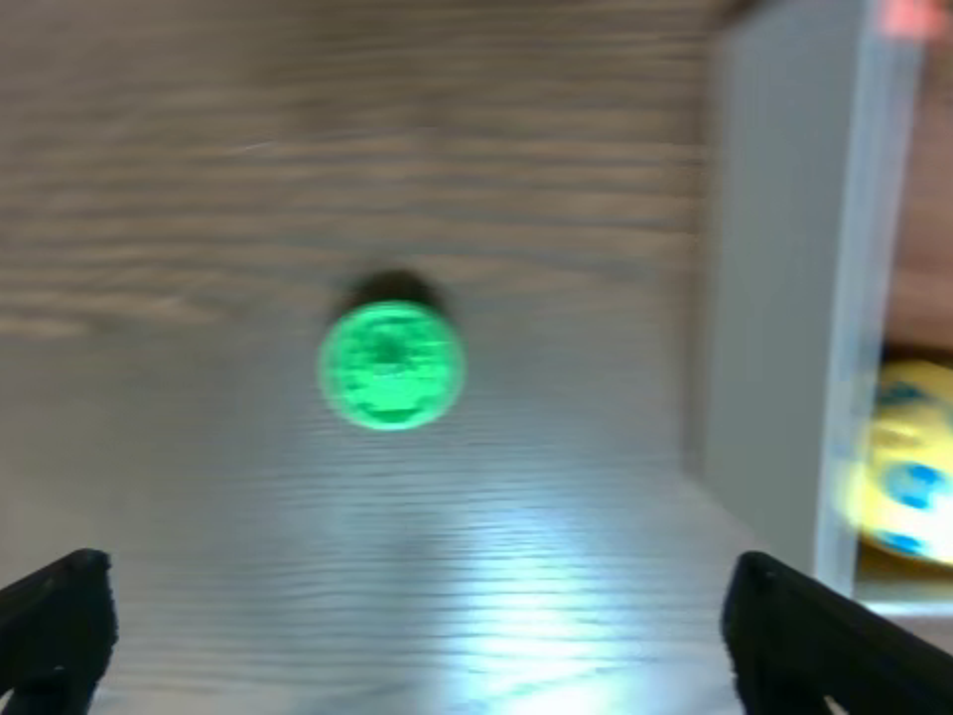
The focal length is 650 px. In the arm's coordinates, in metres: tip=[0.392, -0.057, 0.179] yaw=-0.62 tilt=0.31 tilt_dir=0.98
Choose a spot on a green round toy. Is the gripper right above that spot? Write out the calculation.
Green round toy: pixel (394, 366)
Going straight down, the gripper lands at: (412, 385)
Gap right in the picture: about -0.007 m
Gap up in the picture: about 0.007 m
Picture right, in the arm's axes = (cos(yaw), sin(yaw)) = (cos(-0.62), sin(-0.62)) = (0.814, -0.581)
Picture up, in the arm's axes = (-sin(yaw), cos(yaw)) = (0.581, 0.814)
Move = gap right * picture right + gap up * picture up = -0.007 * (0.814, -0.581) + 0.007 * (0.581, 0.814) = (-0.002, 0.010) m
Goal = tip + move = (0.392, -0.057) + (-0.002, 0.010) = (0.390, -0.047) m
Length of the move = sqrt((-0.002)^2 + 0.010^2) = 0.010 m
Lined up (within 0.02 m)? 0.010 < 0.02, so yes
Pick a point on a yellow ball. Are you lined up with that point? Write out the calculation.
Yellow ball: pixel (946, 479)
Going straight down, the gripper lands at: (412, 385)
Gap right in the picture: about 0.152 m
Gap up in the picture: about -0.011 m
Picture right, in the arm's axes = (cos(yaw), sin(yaw)) = (cos(-0.62), sin(-0.62)) = (0.814, -0.581)
Picture up, in the arm's axes = (-sin(yaw), cos(yaw)) = (0.581, 0.814)
Move = gap right * picture right + gap up * picture up = 0.152 * (0.814, -0.581) + (-0.011) * (0.581, 0.814) = (0.117, -0.097) m
Goal = tip + move = (0.392, -0.057) + (0.117, -0.097) = (0.509, -0.154) m
Length of the move = sqrt(0.117^2 + (-0.097)^2) = 0.152 m
Lined up (within 0.02 m)? 0.152 >= 0.02, so no
